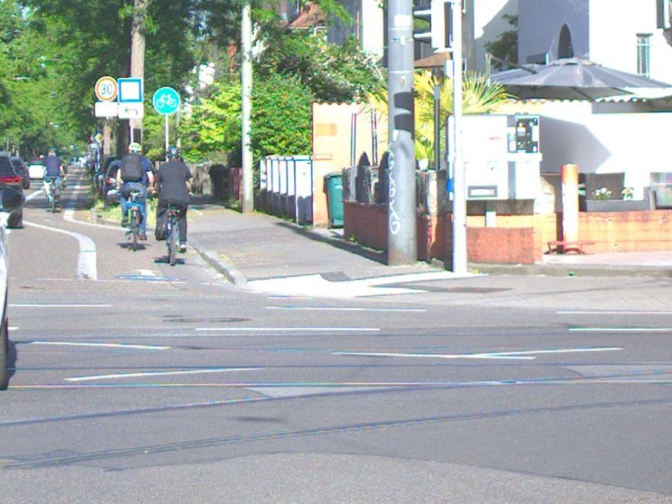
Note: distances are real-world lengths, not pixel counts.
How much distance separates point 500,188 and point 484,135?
1.06 metres

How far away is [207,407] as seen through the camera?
15200 millimetres

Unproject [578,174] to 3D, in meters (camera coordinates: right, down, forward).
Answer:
(3.59, -1.15, 39.93)

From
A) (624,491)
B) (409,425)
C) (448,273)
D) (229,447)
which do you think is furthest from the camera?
(448,273)

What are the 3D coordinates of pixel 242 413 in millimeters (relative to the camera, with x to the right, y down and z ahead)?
(-526, 897, 15001)

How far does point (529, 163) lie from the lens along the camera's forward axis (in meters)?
32.8

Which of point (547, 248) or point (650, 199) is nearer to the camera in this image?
point (547, 248)

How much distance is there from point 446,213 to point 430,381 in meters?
16.7

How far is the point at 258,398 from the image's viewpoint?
51.8 feet

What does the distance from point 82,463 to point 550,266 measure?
1852 centimetres

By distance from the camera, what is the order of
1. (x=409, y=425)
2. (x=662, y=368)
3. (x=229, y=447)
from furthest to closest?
(x=662, y=368) > (x=409, y=425) > (x=229, y=447)

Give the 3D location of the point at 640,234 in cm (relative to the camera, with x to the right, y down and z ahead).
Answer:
(378, -23, 3347)

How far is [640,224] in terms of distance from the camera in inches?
1317

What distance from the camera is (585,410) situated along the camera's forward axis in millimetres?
15035

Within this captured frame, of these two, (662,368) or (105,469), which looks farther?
(662,368)

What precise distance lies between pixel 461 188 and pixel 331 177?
21250 mm

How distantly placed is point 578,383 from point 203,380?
92.8 inches

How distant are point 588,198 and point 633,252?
43.4 inches

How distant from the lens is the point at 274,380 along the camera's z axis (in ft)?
55.6

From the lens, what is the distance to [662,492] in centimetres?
1169

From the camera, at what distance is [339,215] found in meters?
50.4

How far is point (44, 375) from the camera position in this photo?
58.2 ft
